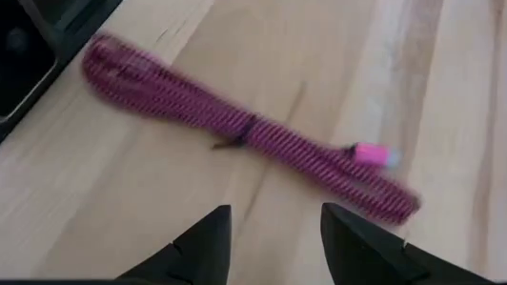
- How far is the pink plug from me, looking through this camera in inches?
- Its depth is about 6.2 inches.
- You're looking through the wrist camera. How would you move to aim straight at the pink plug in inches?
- That's 2.1 inches right and 0.1 inches up.
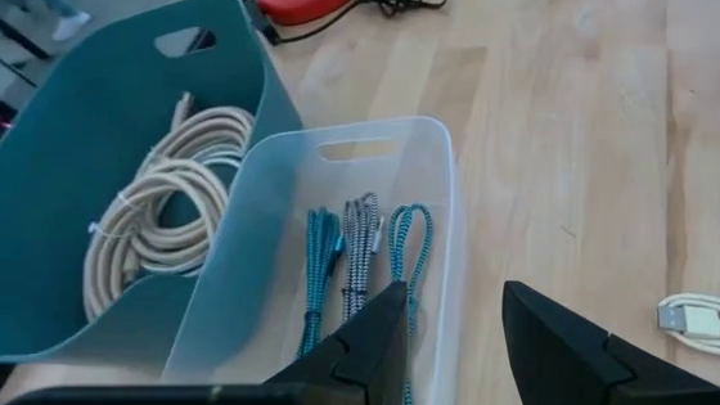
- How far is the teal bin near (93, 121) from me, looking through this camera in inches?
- Its depth is about 14.4 inches.
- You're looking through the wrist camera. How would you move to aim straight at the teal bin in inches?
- That's 11.7 inches left and 0.6 inches up.
